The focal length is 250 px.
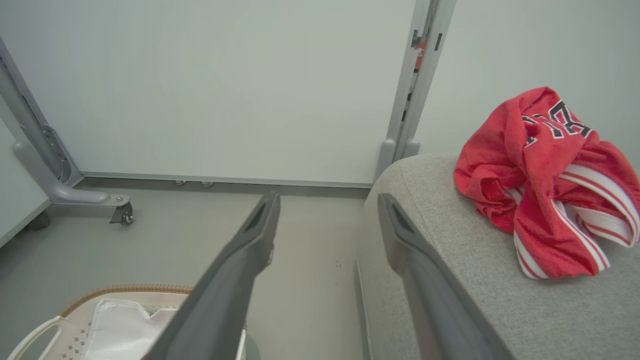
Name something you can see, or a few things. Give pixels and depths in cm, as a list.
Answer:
- sofa (450, 250): 26.5 cm

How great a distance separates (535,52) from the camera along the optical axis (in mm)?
552

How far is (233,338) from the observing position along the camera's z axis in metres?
0.07

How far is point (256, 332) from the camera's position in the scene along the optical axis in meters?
0.51

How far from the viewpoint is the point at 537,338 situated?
0.599ft

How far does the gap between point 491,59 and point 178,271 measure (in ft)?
3.04

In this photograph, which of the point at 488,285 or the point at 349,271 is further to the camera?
the point at 349,271

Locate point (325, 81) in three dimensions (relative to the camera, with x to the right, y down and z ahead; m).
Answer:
(0.012, -0.286, 0.607)

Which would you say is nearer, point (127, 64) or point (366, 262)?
point (366, 262)

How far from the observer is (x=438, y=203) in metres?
0.32

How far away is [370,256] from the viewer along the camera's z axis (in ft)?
1.34

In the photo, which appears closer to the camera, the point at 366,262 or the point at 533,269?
the point at 533,269

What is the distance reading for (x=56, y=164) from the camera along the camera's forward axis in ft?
2.31

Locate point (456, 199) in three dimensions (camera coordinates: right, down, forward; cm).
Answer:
(17.5, 0.3, 31.4)

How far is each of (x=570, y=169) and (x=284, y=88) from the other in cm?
57.0

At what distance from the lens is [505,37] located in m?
0.54

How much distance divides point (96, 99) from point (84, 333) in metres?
0.59

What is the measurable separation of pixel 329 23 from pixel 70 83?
684mm
